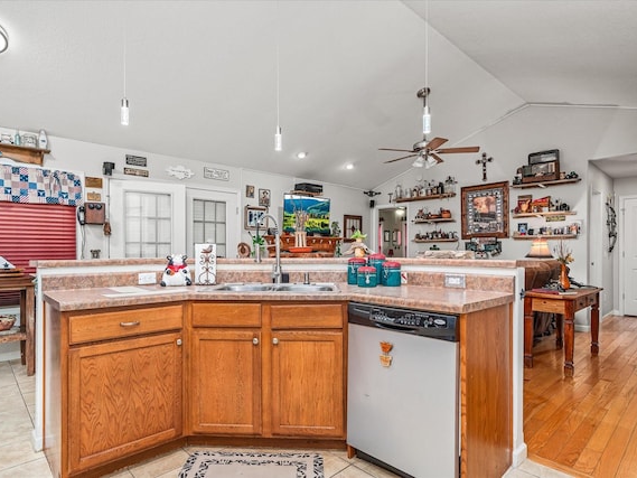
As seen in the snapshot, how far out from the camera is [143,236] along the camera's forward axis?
4.69 m

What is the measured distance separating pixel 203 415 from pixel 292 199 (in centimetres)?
479

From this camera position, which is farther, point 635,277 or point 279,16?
point 635,277

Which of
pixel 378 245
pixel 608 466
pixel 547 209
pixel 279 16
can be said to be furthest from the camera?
pixel 378 245

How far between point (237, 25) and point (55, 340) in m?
2.90

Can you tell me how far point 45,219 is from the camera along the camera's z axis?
13.0ft

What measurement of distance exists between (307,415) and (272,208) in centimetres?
455

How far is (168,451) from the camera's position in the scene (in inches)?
82.7

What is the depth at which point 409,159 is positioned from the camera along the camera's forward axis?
7156mm

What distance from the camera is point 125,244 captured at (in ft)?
14.9

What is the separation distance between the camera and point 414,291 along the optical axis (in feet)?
6.86

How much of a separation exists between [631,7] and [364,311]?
2.85 meters

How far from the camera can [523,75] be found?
479 cm

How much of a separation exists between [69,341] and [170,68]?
9.37 ft

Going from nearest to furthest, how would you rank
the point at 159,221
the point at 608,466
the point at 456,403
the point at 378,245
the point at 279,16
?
1. the point at 456,403
2. the point at 608,466
3. the point at 279,16
4. the point at 159,221
5. the point at 378,245

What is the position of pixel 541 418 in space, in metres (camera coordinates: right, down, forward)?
(1.52, 1.22, 2.62)

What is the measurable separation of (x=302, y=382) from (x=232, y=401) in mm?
410

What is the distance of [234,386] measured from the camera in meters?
2.07

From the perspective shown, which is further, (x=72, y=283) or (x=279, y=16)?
(x=279, y=16)

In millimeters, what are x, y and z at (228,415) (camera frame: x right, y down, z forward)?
(-499, 983, 2079)

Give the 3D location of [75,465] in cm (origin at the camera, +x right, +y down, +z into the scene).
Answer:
(-114, 106, 173)

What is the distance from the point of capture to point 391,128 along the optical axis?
587 cm

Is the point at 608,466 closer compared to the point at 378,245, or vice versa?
the point at 608,466
